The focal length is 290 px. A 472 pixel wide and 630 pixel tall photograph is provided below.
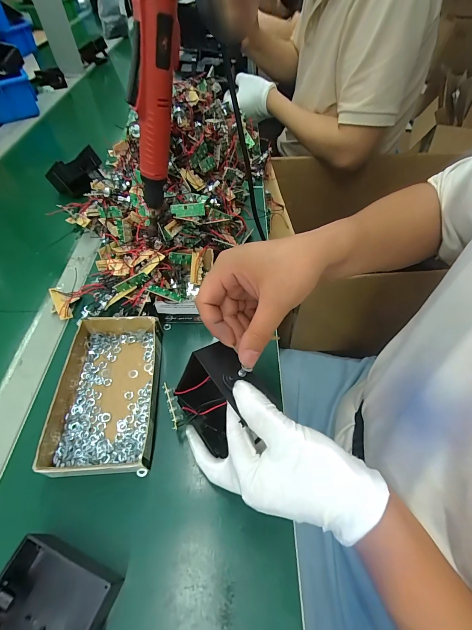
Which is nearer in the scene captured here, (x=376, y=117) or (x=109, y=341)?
(x=109, y=341)

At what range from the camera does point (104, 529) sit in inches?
10.99

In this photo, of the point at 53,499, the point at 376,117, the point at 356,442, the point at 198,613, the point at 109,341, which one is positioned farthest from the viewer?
the point at 376,117

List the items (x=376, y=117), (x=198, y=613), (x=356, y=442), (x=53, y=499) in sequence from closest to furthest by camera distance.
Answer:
(x=198, y=613)
(x=53, y=499)
(x=356, y=442)
(x=376, y=117)

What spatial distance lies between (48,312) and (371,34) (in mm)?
710

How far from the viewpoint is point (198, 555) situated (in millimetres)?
269

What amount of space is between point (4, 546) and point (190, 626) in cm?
18.3

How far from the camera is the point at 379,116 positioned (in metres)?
0.566

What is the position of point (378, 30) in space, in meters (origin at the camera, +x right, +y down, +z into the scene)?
(0.248, -0.494, 0.506)

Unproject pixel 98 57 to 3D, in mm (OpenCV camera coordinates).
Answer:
(-541, -1014, 1144)

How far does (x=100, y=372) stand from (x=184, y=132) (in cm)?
37.7

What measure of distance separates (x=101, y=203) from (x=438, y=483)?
0.600m

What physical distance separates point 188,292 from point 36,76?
42.01 inches

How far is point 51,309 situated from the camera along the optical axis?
41.5cm

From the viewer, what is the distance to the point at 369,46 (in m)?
0.520

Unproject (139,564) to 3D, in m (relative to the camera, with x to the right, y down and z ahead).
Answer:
(-0.088, 0.226, 0.263)

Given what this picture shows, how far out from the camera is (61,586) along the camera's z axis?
0.252 m

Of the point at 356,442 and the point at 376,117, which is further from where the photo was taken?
the point at 376,117

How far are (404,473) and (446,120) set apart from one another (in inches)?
85.38

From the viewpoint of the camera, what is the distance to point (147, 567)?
0.861 feet

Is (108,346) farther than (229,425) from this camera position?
Yes

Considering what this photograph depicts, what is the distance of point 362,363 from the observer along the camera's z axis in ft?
1.644

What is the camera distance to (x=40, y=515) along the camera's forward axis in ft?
0.928
